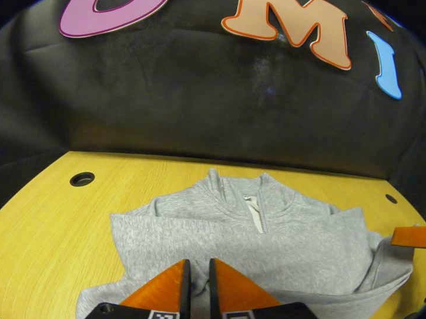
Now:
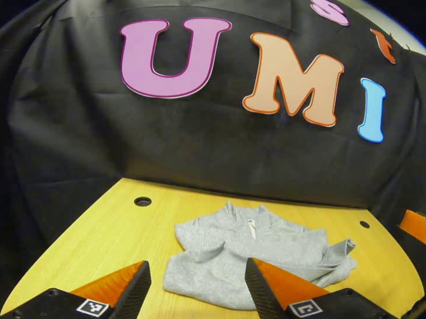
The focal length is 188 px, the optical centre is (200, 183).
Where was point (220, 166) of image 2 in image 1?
[194, 117]
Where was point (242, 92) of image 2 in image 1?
[221, 13]
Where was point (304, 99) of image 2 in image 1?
[309, 32]
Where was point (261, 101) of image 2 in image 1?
[250, 24]
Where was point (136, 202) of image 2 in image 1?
[73, 180]
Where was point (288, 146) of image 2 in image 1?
[295, 87]
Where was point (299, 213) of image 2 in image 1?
[316, 185]
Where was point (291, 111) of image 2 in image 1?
[294, 41]
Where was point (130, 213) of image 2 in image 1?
[59, 198]
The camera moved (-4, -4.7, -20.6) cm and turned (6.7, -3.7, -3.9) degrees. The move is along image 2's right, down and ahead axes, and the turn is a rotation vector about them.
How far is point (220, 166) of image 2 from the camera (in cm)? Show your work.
Same point in image 1: (194, 117)
Lens distortion: too large to triangulate
Depth by eye ≈ 57.0 cm
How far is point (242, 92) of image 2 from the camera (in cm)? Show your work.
Same point in image 1: (221, 13)
Lens distortion: too large to triangulate
Depth by eye ≈ 44.8 cm
